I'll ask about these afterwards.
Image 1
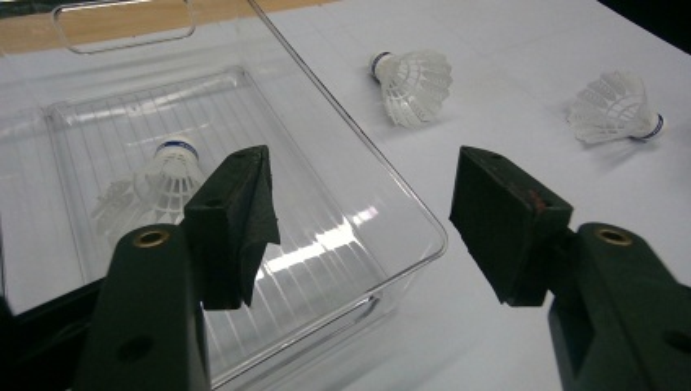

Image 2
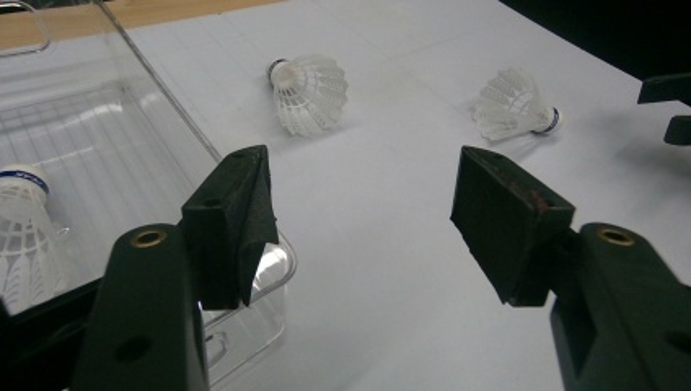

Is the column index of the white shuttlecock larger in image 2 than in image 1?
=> No.
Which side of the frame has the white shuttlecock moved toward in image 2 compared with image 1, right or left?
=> Left.
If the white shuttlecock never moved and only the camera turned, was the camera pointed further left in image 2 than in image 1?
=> No.
